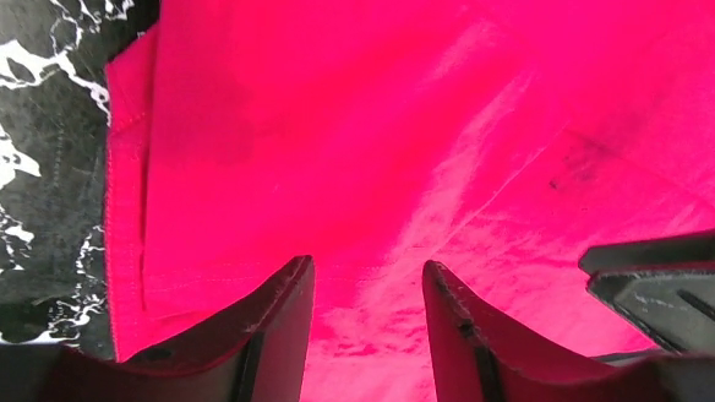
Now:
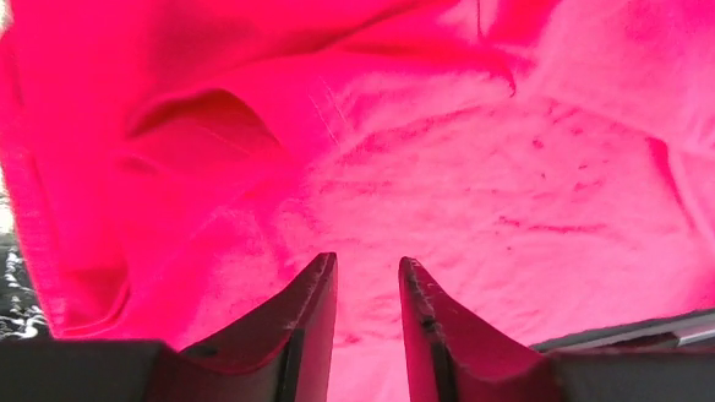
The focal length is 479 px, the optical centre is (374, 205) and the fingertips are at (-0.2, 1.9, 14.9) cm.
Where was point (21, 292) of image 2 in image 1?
[85, 280]
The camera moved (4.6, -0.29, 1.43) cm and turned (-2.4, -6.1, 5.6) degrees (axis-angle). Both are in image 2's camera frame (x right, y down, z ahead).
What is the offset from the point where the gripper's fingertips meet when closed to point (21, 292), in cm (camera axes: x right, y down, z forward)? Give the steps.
Same point in image 1: (85, 280)
Lens distortion: small
Without the rotation = (85, 280) rotated by (2.4, 6.1, -5.6) degrees = (159, 280)
Parallax in x = 159 − 21 = 138 px
Pixels from centre = 159 − 374 = -215 px
Depth = (focal length × move right − pixels from centre × move ahead) / parallax = (479 × 4.6 − (-215) × 1.43) / 138 = (2203.4 − (-307.45)) / 138 = 2510.85 / 138 = 18.2 cm
Right of the camera ≈ -13.6 cm
Down from the camera ≈ 3.3 cm
Offset = (right, down, depth) − fingertips = (-13.6, 3.3, 18.2) − (-0.2, 1.9, 14.9) = (-13.4, 1.4, 3.3) cm
Between the fingers? no
